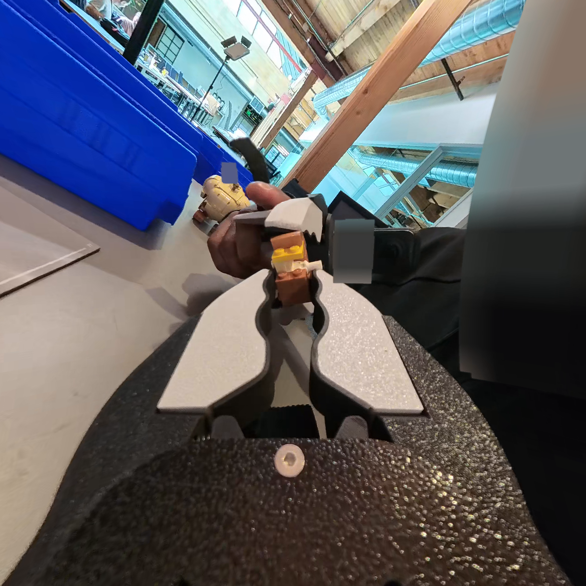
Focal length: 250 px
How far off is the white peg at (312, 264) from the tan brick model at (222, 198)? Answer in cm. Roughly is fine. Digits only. 29
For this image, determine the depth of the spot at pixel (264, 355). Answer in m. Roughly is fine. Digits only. 0.08
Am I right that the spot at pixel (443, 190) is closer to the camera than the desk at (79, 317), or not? no
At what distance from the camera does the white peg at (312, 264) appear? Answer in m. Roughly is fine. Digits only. 0.14
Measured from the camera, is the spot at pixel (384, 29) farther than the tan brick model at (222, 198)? yes
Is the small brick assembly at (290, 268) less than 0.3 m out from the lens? yes
